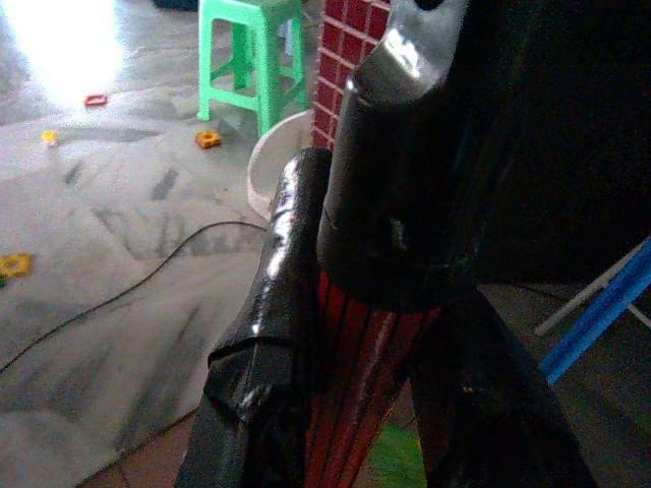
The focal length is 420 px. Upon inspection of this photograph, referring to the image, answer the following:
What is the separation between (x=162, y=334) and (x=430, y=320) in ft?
3.08

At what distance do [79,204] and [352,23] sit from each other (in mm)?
907

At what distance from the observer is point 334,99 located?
0.73 m

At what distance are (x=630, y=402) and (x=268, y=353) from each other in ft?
3.75

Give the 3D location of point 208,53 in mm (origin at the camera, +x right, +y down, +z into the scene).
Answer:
(-393, -622, 1333)

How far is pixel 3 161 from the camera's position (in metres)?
1.21

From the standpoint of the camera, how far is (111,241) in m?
1.06

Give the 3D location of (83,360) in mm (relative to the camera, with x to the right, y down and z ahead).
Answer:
(-503, 236, 844)

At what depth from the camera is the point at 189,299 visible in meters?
0.97

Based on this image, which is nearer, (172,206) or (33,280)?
(33,280)

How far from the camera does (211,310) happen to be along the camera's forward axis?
96.0 cm

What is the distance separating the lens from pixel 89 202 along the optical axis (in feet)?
3.74

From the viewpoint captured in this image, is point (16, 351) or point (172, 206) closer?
point (16, 351)

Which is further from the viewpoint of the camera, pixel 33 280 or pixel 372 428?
pixel 33 280

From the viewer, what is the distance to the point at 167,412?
0.80 m

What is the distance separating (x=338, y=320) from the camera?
0.07 meters

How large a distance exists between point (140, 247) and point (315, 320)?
109.7cm

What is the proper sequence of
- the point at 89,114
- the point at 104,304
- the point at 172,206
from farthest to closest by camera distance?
the point at 89,114 → the point at 172,206 → the point at 104,304

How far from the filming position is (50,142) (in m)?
1.29

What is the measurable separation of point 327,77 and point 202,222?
23.31 inches

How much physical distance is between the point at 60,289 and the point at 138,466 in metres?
0.45

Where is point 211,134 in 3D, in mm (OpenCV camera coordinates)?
(-396, -371, 1385)

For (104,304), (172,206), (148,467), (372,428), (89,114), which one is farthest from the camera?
(89,114)
